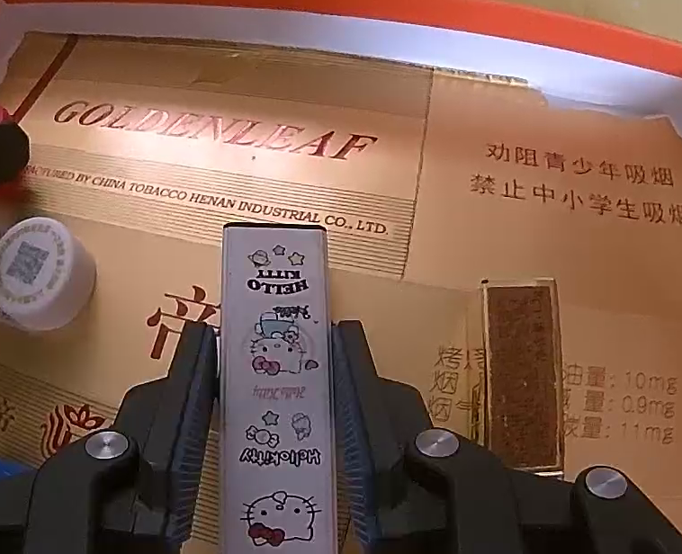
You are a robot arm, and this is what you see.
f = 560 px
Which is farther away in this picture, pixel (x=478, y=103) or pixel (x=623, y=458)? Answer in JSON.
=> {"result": "pixel (x=478, y=103)"}
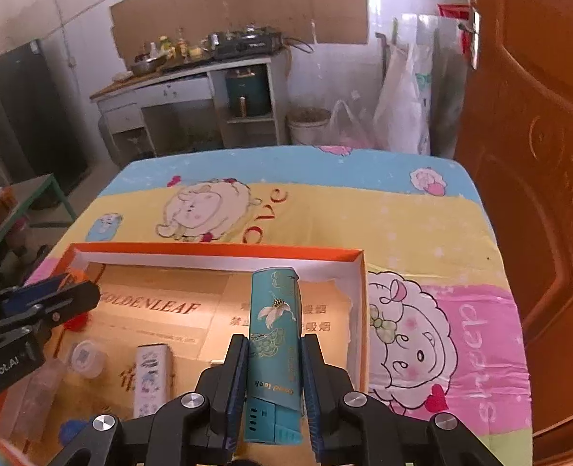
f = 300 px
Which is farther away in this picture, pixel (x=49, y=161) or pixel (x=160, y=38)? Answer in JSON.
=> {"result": "pixel (x=49, y=161)"}
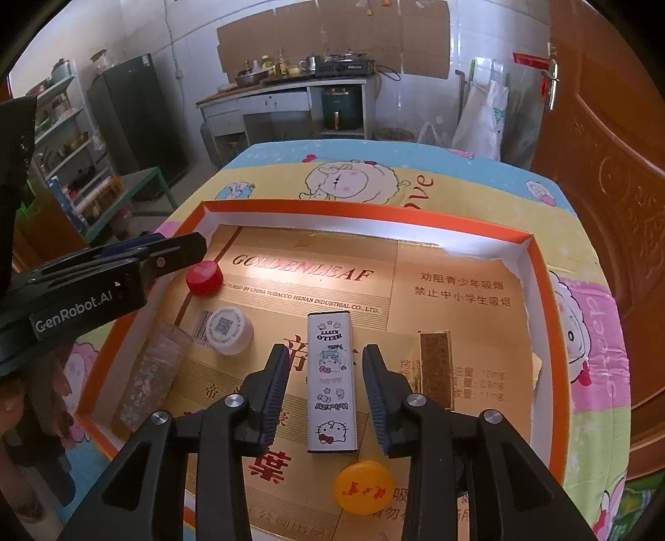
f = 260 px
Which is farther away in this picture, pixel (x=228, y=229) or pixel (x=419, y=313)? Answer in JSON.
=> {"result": "pixel (x=228, y=229)"}
